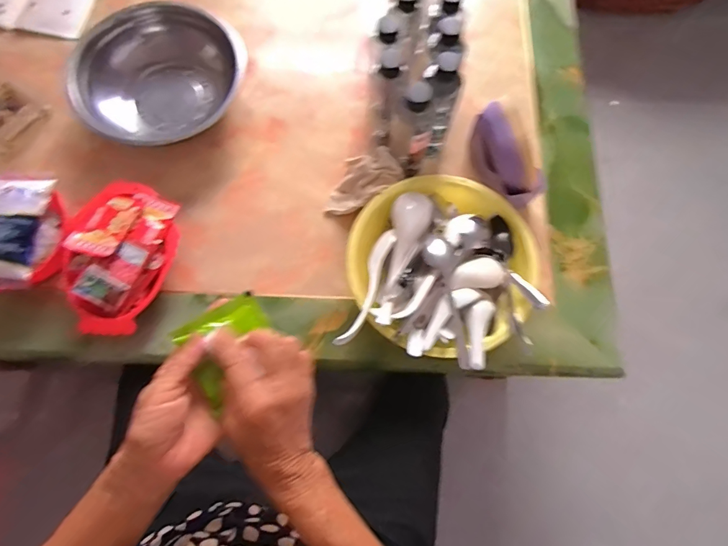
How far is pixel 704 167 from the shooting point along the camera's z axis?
1422 millimetres

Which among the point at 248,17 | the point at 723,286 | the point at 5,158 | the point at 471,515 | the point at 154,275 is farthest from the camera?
the point at 723,286

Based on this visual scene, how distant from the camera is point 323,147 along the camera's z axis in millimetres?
706

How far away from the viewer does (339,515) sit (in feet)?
1.145

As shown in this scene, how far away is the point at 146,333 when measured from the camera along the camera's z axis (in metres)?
0.637

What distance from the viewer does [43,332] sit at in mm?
613

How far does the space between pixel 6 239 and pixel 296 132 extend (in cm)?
43.8

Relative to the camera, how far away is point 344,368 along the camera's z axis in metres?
0.619

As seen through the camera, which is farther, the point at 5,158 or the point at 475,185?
the point at 5,158

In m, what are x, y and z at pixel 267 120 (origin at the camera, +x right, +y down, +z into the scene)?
(-0.161, -0.253, 0.719)

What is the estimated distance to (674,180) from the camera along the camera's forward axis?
56.30 inches

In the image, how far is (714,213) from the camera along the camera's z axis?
1.393 metres

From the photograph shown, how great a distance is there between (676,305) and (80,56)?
1.679 meters

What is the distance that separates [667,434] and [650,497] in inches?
7.68

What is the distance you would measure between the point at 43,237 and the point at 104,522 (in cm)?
45.6

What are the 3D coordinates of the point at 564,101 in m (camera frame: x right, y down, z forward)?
(0.345, -0.295, 0.752)

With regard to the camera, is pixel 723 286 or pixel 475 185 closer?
pixel 475 185

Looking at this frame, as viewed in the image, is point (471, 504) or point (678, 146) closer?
point (471, 504)

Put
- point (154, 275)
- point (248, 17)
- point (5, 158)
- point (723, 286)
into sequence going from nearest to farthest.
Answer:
point (154, 275), point (5, 158), point (248, 17), point (723, 286)

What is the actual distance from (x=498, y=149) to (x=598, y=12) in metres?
1.174

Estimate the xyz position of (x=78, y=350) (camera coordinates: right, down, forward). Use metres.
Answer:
(-0.406, 0.111, 0.613)

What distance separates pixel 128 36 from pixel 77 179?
248mm

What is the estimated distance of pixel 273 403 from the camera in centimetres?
33.7
